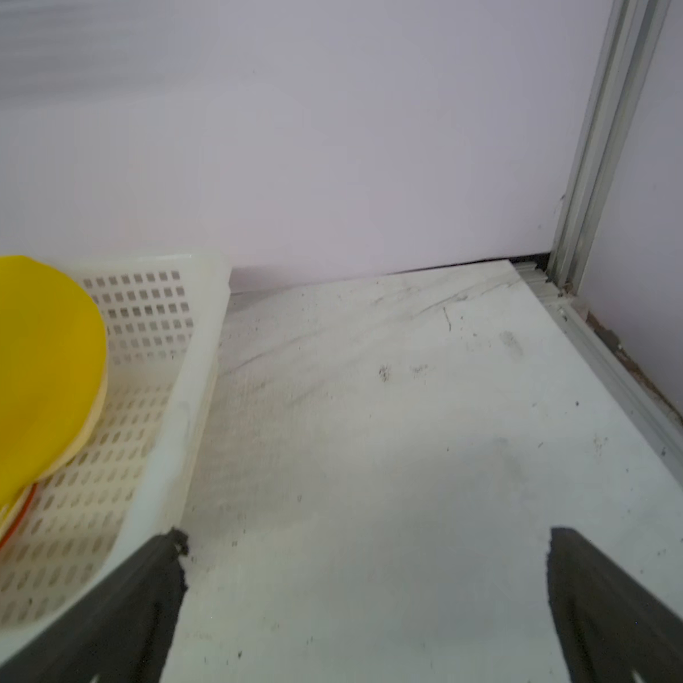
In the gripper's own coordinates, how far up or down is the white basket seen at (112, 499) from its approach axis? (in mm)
down by 134 mm
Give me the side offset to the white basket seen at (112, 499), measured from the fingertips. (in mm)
left by 178 mm
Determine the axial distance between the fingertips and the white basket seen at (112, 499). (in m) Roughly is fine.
0.13 m
